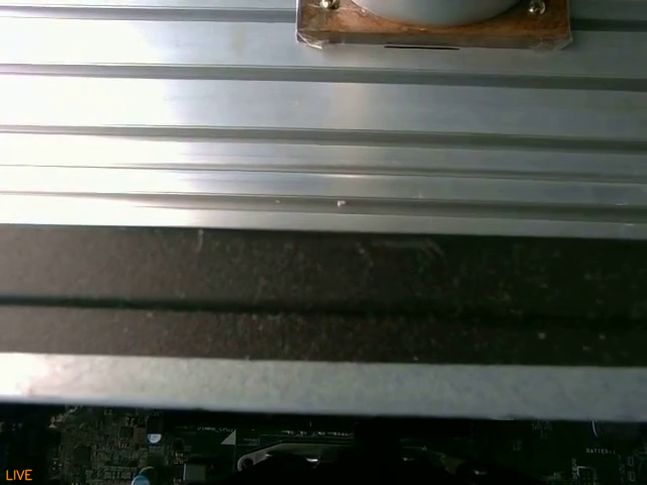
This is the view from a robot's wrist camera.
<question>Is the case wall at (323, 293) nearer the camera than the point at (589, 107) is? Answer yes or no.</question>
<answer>Yes.</answer>
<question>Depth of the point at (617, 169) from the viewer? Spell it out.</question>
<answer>Nine inches.</answer>
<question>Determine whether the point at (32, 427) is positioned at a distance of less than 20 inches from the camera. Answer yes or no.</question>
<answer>Yes.</answer>
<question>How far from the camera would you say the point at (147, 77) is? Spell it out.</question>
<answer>Nine inches.</answer>
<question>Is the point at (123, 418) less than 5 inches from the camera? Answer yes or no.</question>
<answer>No.</answer>
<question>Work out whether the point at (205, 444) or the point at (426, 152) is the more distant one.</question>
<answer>The point at (426, 152).</answer>
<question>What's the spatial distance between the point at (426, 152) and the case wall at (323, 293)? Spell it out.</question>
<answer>Eight inches.</answer>
